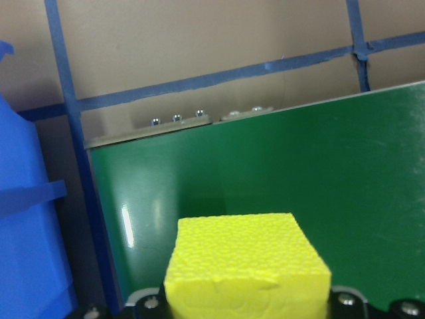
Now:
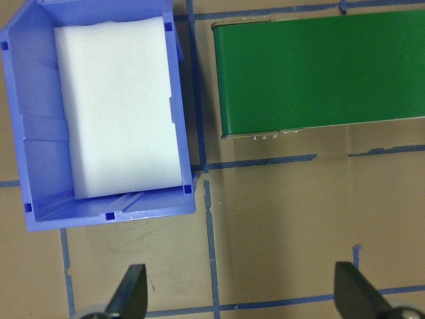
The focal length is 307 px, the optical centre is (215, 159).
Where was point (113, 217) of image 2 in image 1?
out of view
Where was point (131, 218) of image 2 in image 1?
out of view
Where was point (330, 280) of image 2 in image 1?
out of view
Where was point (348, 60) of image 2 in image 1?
[397, 188]
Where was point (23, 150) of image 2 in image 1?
out of view
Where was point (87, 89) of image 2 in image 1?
out of view
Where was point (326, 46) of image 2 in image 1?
[343, 165]
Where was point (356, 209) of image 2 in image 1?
out of view
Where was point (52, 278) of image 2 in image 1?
out of view
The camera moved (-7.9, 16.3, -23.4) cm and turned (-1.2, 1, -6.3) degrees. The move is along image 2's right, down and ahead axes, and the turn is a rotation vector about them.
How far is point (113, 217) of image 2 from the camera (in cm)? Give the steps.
Same point in image 1: out of view, so can't triangulate
Depth ~ 36.6 cm
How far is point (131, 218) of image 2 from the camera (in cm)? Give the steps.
Same point in image 1: out of view, so can't triangulate
Depth ~ 36.5 cm
